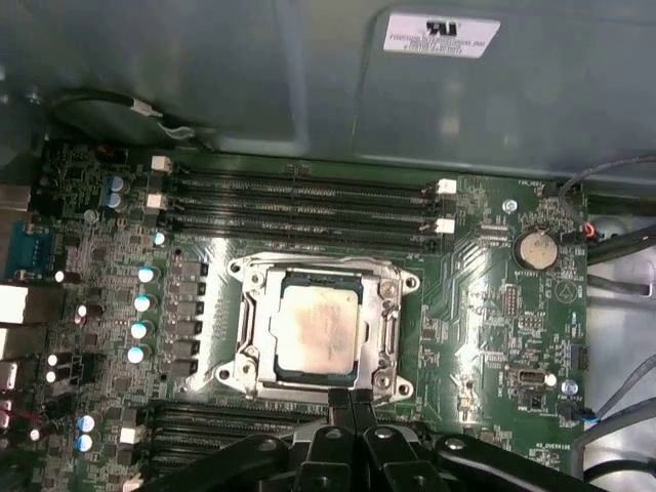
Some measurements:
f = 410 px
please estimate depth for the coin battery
214 millimetres.
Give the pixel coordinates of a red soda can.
The camera can't see the red soda can from here.
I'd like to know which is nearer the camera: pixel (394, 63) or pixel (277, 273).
Pixel (394, 63).
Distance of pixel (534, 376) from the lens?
202 millimetres.
